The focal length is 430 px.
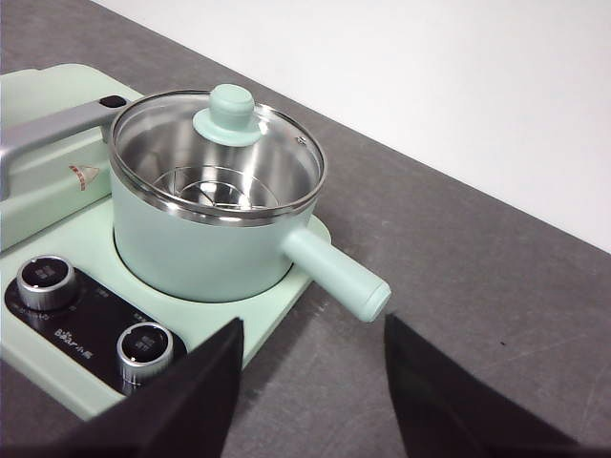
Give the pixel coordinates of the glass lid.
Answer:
(230,118)

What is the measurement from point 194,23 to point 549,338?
2.464ft

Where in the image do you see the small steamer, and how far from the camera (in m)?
(192, 248), 0.287 m

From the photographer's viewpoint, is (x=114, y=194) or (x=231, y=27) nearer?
(x=114, y=194)

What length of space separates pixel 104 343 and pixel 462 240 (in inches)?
17.61

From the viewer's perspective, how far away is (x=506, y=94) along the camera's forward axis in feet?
2.027

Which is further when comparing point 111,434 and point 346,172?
point 346,172

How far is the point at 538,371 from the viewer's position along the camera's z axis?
0.437 metres

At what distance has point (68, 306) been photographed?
292mm

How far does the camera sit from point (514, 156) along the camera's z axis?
652 mm

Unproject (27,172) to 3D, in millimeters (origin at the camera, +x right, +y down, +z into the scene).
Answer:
(-208, -40, 314)

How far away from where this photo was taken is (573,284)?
1.854 ft

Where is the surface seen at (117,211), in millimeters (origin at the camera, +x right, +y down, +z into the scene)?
(-140, -12, 310)

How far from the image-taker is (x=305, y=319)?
41.0 centimetres

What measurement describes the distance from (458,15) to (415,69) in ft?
0.296

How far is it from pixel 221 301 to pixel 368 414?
0.153m

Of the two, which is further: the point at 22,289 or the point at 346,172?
the point at 346,172

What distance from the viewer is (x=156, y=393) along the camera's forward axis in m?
0.081

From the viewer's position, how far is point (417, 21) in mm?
623
